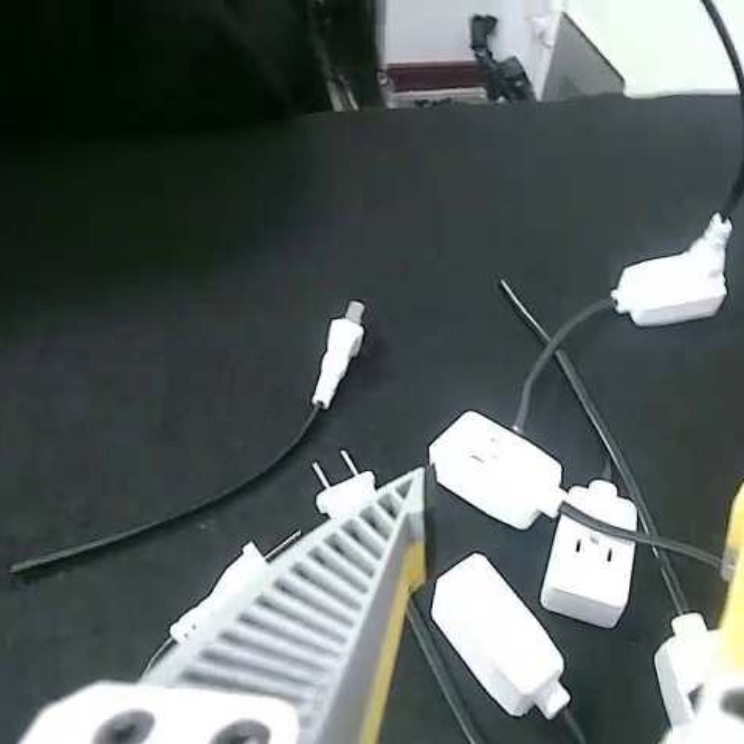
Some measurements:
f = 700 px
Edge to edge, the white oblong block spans 3 centimetres.
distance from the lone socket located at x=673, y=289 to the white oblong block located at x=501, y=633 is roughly 20 centimetres
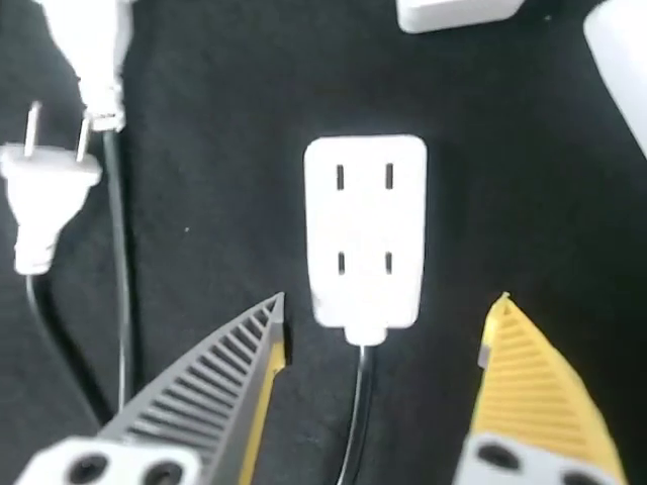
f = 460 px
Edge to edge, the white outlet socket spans 3 centimetres.
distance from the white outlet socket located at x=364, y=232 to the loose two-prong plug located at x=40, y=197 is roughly 9 centimetres
